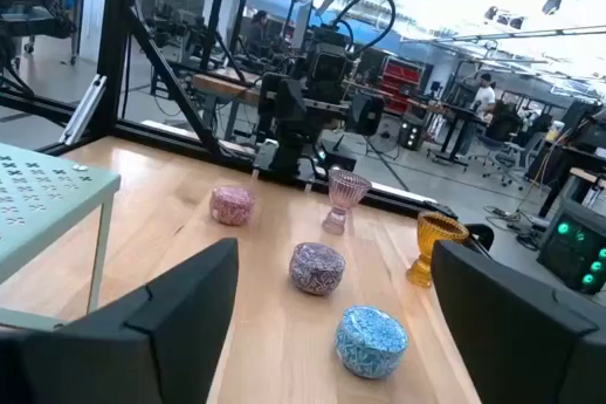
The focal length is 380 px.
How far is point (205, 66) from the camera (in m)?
2.25
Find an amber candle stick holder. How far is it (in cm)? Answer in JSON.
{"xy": [439, 227], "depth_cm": 52.4}
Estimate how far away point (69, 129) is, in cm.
64.3
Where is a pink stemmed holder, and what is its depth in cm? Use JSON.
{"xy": [348, 185], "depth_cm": 57.7}
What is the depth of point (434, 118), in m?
4.92
